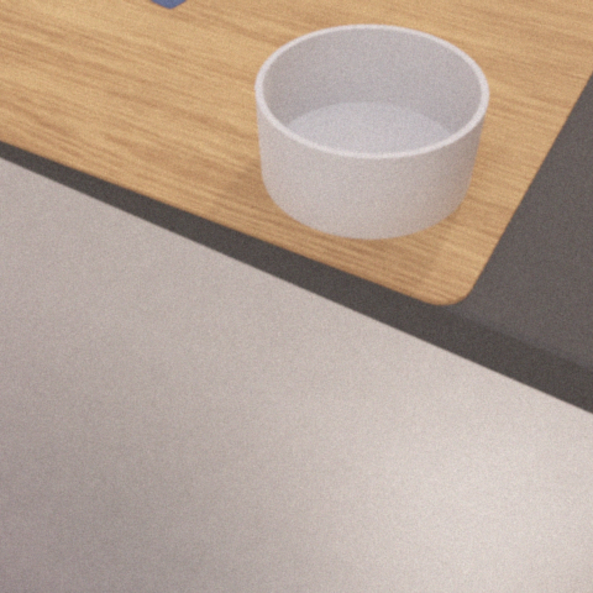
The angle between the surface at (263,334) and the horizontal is 0 deg.
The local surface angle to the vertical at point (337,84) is 2 deg.
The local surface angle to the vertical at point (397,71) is 2 deg.
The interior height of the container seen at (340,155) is 3.9 centimetres.
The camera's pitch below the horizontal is 48 deg.
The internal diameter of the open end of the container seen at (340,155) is 9.1 centimetres.
